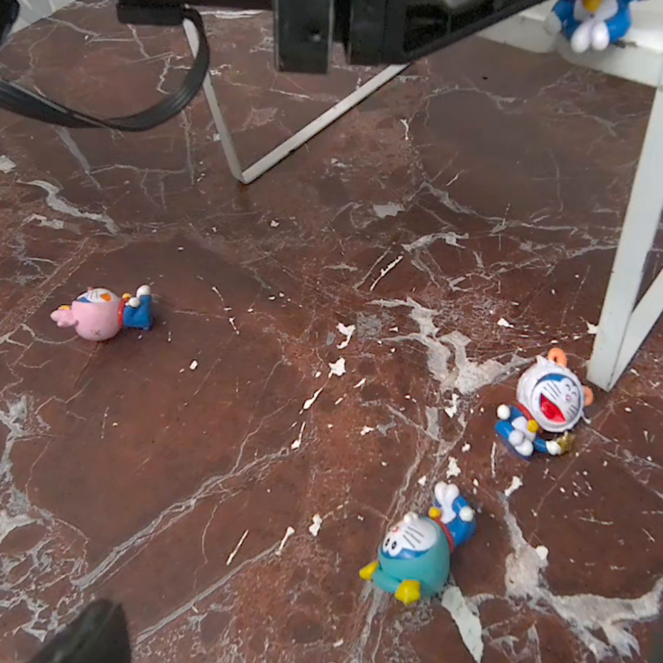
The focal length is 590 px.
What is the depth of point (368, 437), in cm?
29.3
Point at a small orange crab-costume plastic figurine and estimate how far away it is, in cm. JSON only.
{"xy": [591, 14], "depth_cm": 18.3}
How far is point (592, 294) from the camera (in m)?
0.34
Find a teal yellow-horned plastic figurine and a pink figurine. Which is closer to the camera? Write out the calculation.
Teal yellow-horned plastic figurine: pixel (411, 569), depth ~ 22.5 cm
Pink figurine: pixel (103, 312), depth ~ 33.6 cm
Compare the depths: 22.5 < 33.6
Closer to the camera: teal yellow-horned plastic figurine
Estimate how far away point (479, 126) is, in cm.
45.3
